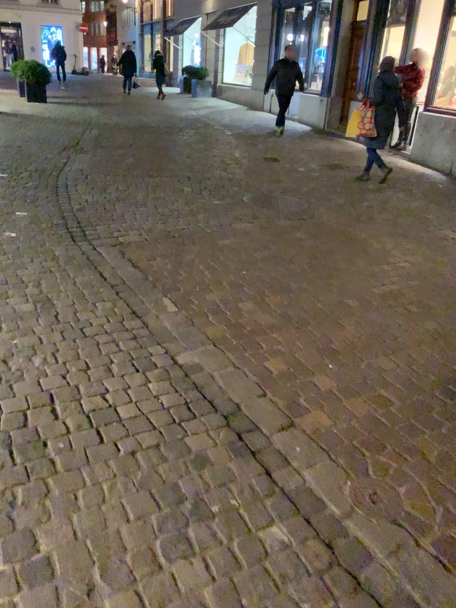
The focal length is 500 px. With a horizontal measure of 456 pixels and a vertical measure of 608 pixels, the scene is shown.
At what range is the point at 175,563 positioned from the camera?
145 centimetres

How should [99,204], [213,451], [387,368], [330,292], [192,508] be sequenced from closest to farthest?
[192,508] → [213,451] → [387,368] → [330,292] → [99,204]

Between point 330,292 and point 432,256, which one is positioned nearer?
point 330,292

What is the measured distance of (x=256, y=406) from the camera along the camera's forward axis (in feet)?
7.14

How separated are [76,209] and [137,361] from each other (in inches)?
104

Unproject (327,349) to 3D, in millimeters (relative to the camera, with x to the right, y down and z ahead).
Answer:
(526, 270, 2635)

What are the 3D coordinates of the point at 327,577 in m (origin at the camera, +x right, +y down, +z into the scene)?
(0.29, 0.81, 1.47)

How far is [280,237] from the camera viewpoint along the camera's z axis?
4.27m

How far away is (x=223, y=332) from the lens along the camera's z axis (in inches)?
107

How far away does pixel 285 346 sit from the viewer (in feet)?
8.63

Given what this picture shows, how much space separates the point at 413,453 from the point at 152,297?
68.3 inches

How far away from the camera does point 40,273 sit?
10.7 feet

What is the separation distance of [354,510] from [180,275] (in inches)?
80.8

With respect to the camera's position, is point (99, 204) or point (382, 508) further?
point (99, 204)

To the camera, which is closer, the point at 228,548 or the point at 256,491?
the point at 228,548

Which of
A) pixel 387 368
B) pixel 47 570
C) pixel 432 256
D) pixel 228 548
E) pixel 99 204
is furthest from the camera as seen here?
pixel 99 204

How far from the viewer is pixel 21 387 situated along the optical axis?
214 centimetres

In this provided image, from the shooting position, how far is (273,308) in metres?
3.02

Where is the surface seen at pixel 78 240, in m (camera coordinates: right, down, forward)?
(-1.15, -0.44, 3.90)

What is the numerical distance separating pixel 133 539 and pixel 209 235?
297 centimetres

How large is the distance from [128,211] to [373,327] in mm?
2665

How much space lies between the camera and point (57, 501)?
1607mm

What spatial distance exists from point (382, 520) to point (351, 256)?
2609 mm
